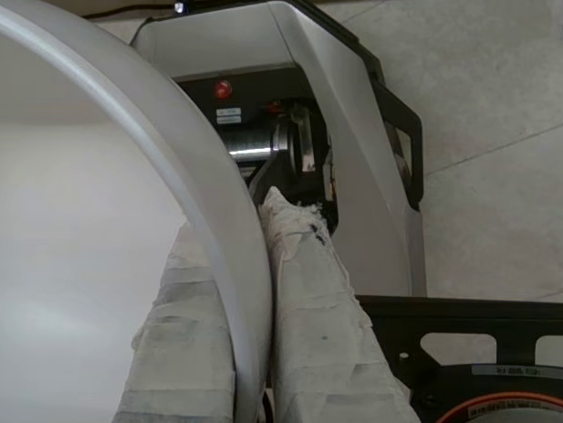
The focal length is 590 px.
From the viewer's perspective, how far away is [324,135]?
103.3 centimetres

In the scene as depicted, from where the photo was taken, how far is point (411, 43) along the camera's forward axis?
1145mm

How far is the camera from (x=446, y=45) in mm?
1136

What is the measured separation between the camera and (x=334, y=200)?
106.4cm

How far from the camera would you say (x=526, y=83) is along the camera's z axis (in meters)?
1.14

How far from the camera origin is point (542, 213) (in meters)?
1.24

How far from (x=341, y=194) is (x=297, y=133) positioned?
129mm

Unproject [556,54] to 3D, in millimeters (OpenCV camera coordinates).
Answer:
(470, -269, 1114)

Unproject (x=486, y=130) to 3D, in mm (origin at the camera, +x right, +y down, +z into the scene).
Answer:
(382, -150, 1187)

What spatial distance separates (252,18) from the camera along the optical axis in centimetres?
93.8

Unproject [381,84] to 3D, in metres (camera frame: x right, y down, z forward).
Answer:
(0.154, -0.198, 0.976)

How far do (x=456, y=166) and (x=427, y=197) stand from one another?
83 millimetres

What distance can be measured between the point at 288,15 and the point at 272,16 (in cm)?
2.6

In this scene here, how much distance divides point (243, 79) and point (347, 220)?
298 millimetres

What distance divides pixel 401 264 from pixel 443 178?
27.2 cm

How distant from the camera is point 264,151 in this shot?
1.10 m

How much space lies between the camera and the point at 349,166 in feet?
3.31

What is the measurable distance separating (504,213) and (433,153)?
0.19 metres
